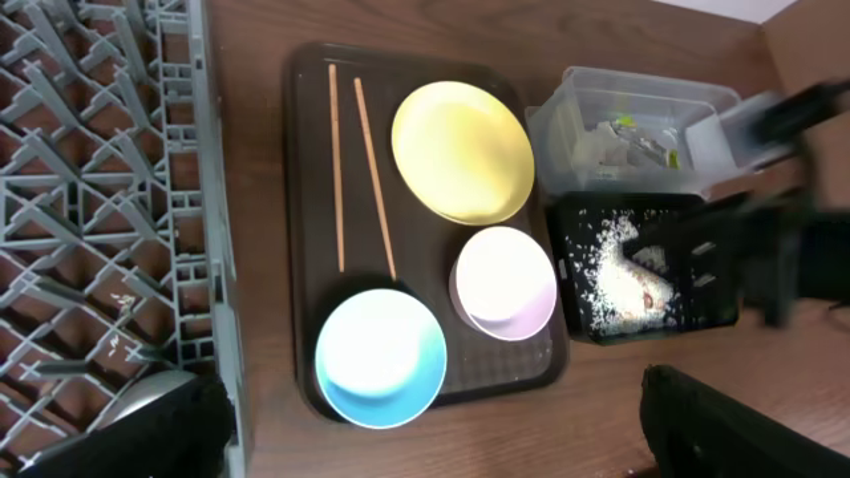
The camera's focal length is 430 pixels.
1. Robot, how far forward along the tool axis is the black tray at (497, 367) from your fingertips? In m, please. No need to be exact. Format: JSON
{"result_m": 0.29}
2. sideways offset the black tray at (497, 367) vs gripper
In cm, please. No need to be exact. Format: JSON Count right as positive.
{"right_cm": 8}
